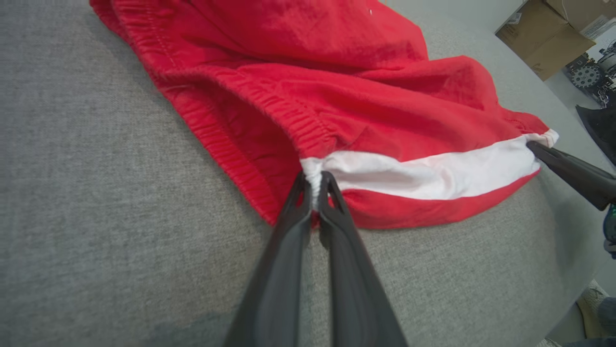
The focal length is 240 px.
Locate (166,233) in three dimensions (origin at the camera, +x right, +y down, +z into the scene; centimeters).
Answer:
(-5.6, 2.7, 9.2)

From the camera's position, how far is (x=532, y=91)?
13.61 inches

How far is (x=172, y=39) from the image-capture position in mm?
127

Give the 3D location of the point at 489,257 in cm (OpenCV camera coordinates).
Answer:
(12.4, 6.1, 15.3)

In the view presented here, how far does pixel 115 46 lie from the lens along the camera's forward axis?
12.2 cm

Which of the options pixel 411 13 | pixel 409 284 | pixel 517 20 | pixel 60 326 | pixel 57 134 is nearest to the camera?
pixel 60 326

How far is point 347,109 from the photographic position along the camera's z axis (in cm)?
14.1

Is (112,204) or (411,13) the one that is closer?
(112,204)

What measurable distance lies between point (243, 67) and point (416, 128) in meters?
0.12

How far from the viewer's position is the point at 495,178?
0.590 feet

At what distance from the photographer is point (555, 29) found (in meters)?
0.77

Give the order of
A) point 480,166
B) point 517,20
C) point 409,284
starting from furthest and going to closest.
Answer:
point 517,20 → point 480,166 → point 409,284

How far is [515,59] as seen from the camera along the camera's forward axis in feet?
1.32

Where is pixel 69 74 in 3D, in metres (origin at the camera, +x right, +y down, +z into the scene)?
(-0.114, -0.044, 0.106)

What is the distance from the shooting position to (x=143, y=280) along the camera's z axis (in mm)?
84

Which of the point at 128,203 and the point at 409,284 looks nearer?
the point at 128,203

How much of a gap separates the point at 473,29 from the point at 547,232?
1.190ft

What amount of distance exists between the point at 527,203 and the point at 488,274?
0.10 m

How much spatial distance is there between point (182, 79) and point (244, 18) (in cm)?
4.3

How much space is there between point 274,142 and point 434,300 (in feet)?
0.40

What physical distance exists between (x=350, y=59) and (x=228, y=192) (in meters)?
0.11

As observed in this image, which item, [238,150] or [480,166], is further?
[480,166]

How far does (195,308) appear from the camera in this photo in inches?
3.40
